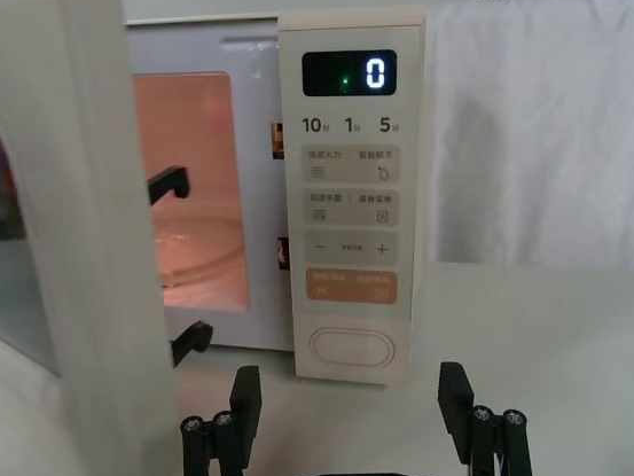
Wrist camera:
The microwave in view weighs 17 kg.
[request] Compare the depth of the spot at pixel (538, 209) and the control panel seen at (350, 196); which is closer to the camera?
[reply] control panel seen at (350, 196)
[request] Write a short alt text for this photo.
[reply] A white microwave with a lit interior and a digital display, seen from behind a gripper's black jaws.
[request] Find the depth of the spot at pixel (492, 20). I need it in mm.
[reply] 544
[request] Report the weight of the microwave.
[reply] The microwave weighs 17 kg.
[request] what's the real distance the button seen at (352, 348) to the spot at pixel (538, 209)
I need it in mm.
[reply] 403
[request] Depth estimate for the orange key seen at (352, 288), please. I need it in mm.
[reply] 292
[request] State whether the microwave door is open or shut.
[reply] The microwave door is open.
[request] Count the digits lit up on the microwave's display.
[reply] One digit
